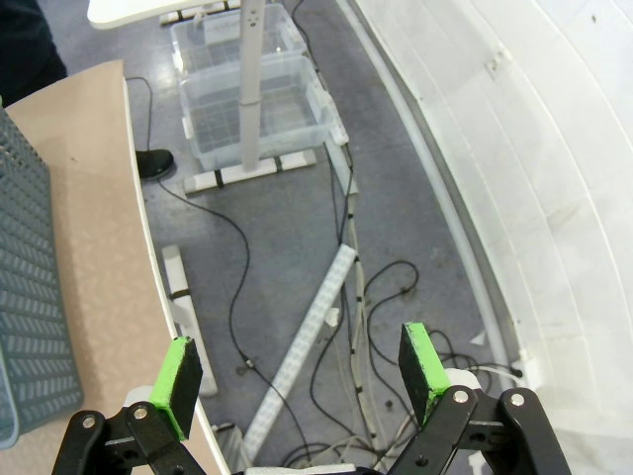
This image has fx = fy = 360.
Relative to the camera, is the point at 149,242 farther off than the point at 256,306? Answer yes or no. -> no
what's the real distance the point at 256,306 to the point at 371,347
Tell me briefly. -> Best guess: 43 cm.
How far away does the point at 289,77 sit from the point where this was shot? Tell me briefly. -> Maybe 142 cm.
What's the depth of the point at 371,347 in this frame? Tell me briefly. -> Around 123 cm.
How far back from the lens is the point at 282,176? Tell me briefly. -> About 135 cm.
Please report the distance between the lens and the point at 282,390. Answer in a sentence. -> I'd estimate 114 cm.
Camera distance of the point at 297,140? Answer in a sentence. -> I'd estimate 131 cm.
